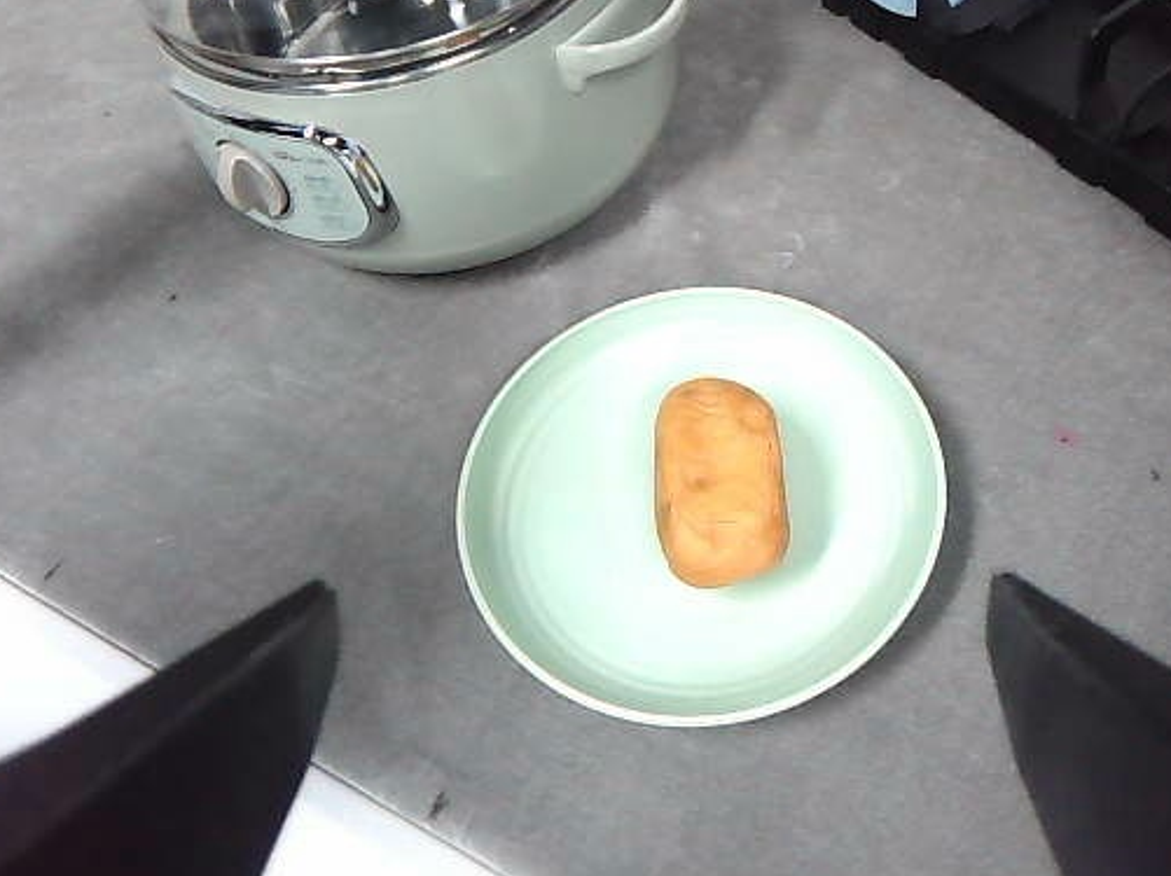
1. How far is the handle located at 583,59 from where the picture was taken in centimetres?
Around 45.4 centimeters
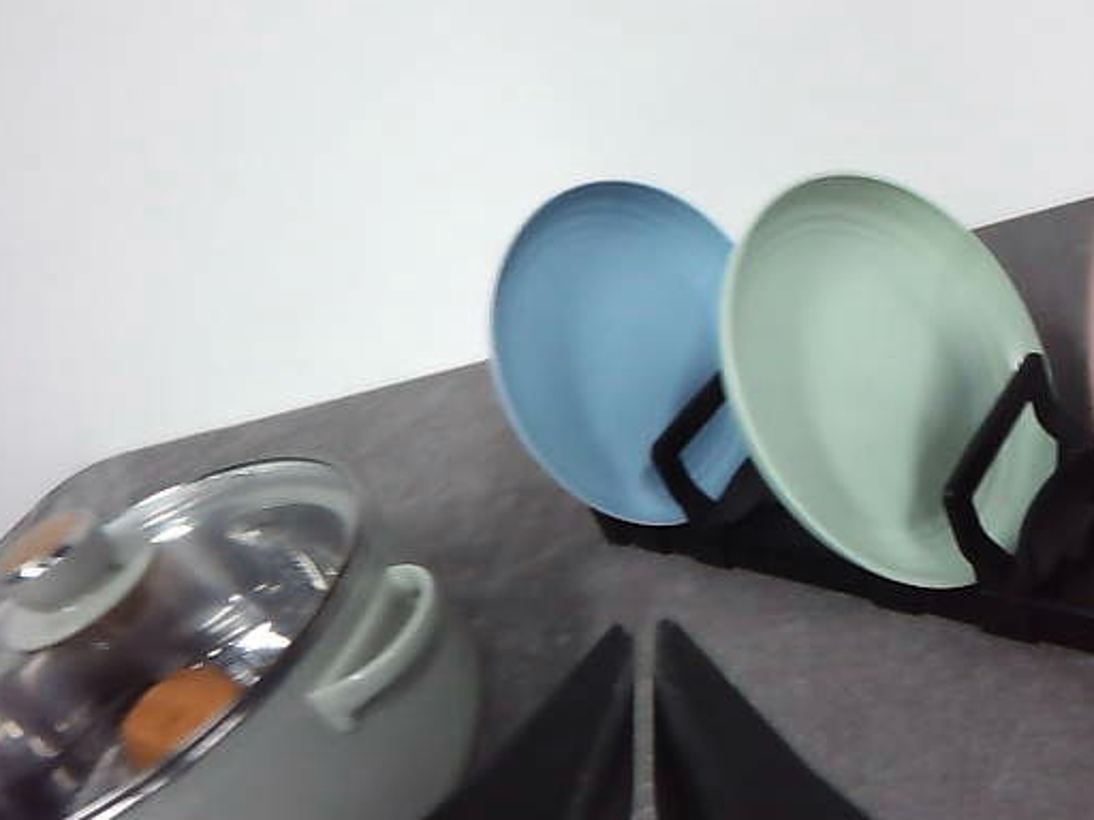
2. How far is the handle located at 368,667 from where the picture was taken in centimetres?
Around 37.9 centimeters
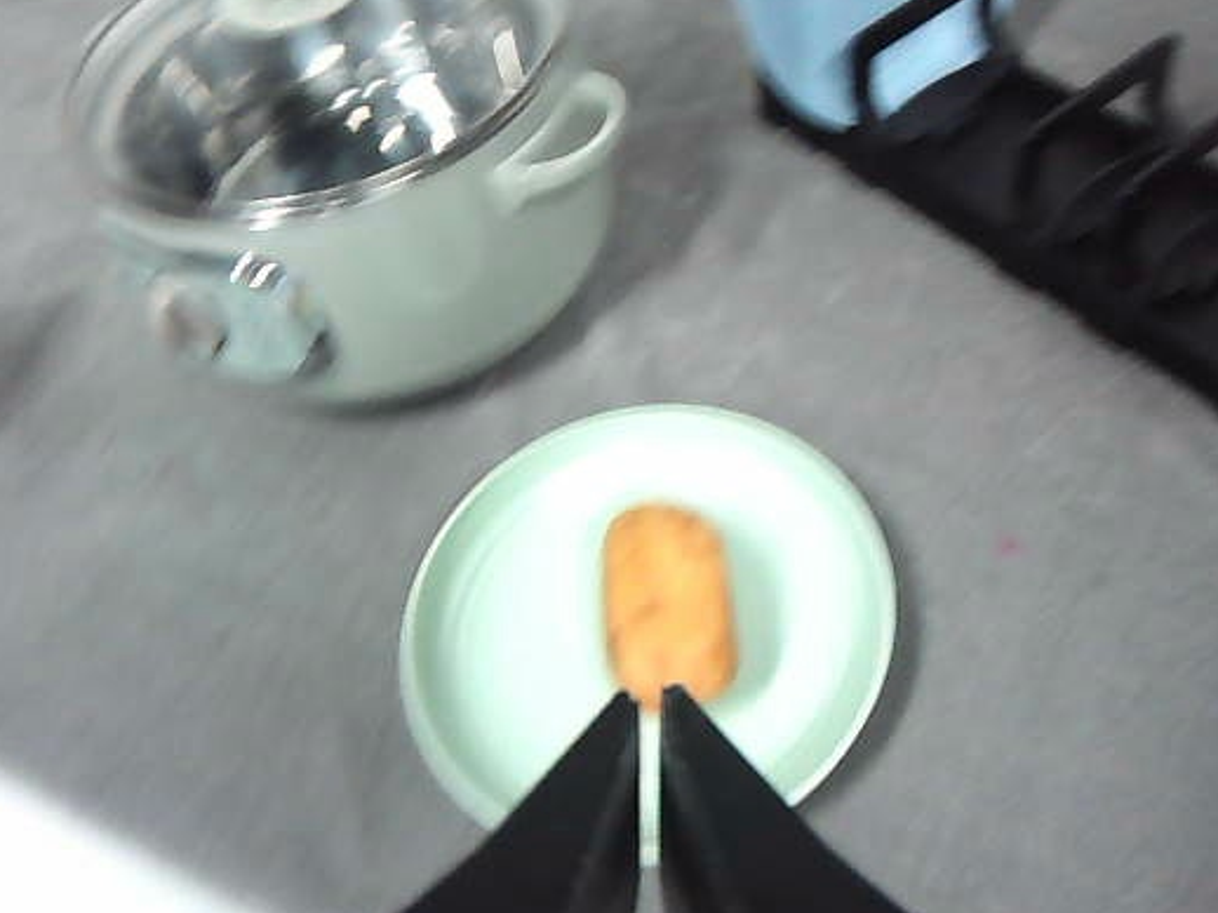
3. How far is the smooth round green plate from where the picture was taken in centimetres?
Around 44.0 centimeters
